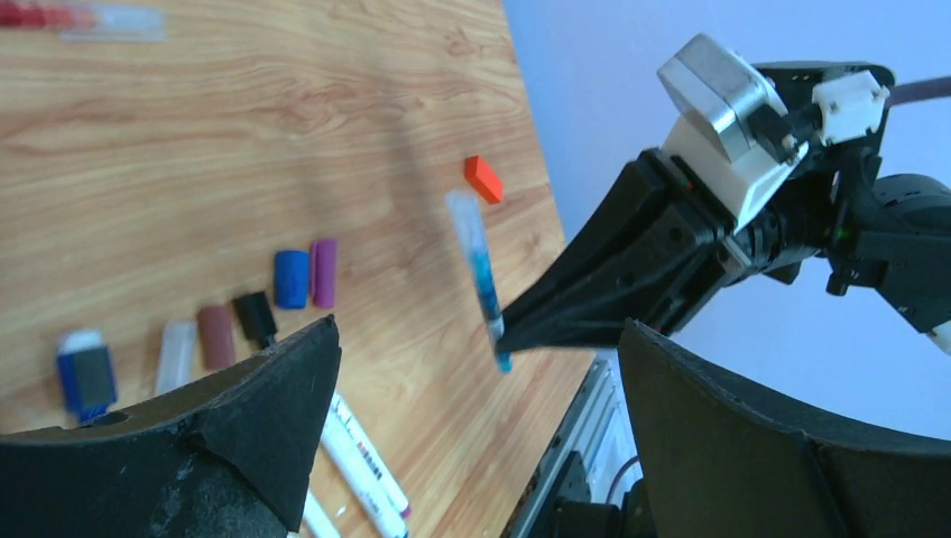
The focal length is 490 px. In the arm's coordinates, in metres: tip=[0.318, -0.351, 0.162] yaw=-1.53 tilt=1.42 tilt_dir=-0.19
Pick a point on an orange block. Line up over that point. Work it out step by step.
Orange block: at (483, 179)
Where the gripper would land: (205, 376)
Gap right in the image: about 0.210 m
Gap up in the image: about 0.224 m
Image right, in the arm's axes = (cos(yaw), sin(yaw)) = (cos(-1.53), sin(-1.53)) = (0.041, -0.999)
Image up, in the arm's axes = (-sin(yaw), cos(yaw)) = (0.999, 0.041)
Move = gap right * image right + gap up * image up = 0.210 * (0.041, -0.999) + 0.224 * (0.999, 0.041) = (0.232, -0.201) m
New position = tip + move = (0.318, -0.351) + (0.232, -0.201) = (0.550, -0.552) m
Length of the move = sqrt(0.232^2 + (-0.201)^2) = 0.307 m
Lined up to begin with (within 0.02 m)? 0.307 >= 0.02, so no
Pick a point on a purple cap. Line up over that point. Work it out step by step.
Purple cap: at (325, 247)
Where the gripper would land: (205, 376)
Gap right in the image: about 0.046 m
Gap up in the image: about 0.083 m
Image right, in the arm's axes = (cos(yaw), sin(yaw)) = (cos(-1.53), sin(-1.53)) = (0.041, -0.999)
Image up, in the arm's axes = (-sin(yaw), cos(yaw)) = (0.999, 0.041)
Move = gap right * image right + gap up * image up = 0.046 * (0.041, -0.999) + 0.083 * (0.999, 0.041) = (0.085, -0.043) m
New position = tip + move = (0.318, -0.351) + (0.085, -0.043) = (0.403, -0.394) m
Length of the move = sqrt(0.085^2 + (-0.043)^2) = 0.095 m
Lined up to begin with (within 0.02 m)? 0.095 >= 0.02, so no
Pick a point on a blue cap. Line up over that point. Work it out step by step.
Blue cap: at (292, 260)
Where the gripper would land: (205, 376)
Gap right in the image: about 0.024 m
Gap up in the image: about 0.065 m
Image right, in the arm's axes = (cos(yaw), sin(yaw)) = (cos(-1.53), sin(-1.53)) = (0.041, -0.999)
Image up, in the arm's axes = (-sin(yaw), cos(yaw)) = (0.999, 0.041)
Move = gap right * image right + gap up * image up = 0.024 * (0.041, -0.999) + 0.065 * (0.999, 0.041) = (0.066, -0.021) m
New position = tip + move = (0.318, -0.351) + (0.066, -0.021) = (0.384, -0.372) m
Length of the move = sqrt(0.066^2 + (-0.021)^2) = 0.069 m
Lined up to begin with (within 0.02 m)? 0.069 >= 0.02, so no
